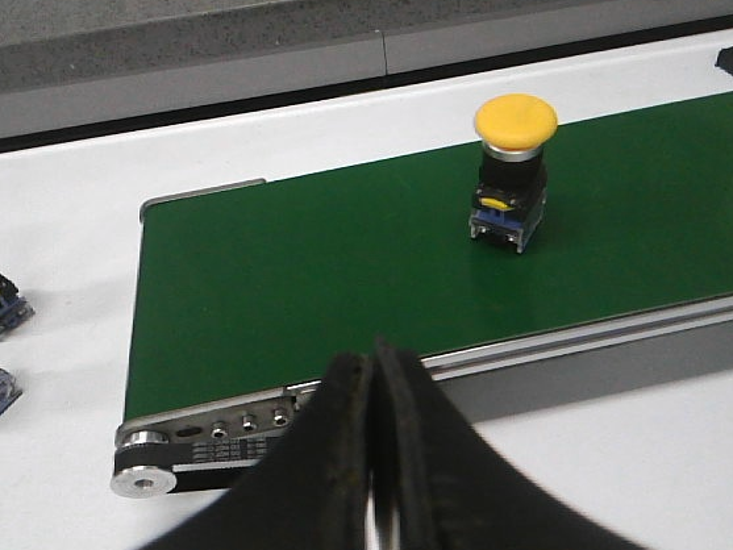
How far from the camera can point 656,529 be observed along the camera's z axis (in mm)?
311

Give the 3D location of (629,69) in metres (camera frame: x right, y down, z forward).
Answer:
(0.229, -0.179, 0.557)

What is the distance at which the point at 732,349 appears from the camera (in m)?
0.368

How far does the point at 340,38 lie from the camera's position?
1.766 feet

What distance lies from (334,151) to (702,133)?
0.266 m

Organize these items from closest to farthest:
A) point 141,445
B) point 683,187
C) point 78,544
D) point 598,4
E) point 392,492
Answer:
point 392,492 < point 141,445 < point 78,544 < point 683,187 < point 598,4

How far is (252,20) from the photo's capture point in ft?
1.682

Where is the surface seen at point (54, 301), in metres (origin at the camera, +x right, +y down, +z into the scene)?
(-0.214, 0.018, 0.449)

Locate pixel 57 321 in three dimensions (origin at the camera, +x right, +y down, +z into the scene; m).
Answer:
(-0.207, 0.031, 0.437)

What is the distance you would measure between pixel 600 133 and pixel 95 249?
361mm

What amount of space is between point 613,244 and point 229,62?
35.8 centimetres

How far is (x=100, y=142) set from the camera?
564mm

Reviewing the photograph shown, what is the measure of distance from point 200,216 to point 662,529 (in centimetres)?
29.5

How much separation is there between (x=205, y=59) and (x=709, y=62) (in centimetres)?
43.0

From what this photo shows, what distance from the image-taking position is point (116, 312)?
43.7 cm

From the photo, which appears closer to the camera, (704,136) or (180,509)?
(180,509)

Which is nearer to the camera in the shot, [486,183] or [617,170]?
[486,183]

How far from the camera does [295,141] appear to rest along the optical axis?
0.538 meters

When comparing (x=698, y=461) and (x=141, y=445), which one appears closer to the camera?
(x=141, y=445)

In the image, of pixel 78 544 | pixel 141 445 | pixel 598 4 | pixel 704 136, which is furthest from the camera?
pixel 598 4

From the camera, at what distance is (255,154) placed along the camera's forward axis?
53.3 cm

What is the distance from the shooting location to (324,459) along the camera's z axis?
0.080 metres

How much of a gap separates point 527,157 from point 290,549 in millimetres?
257
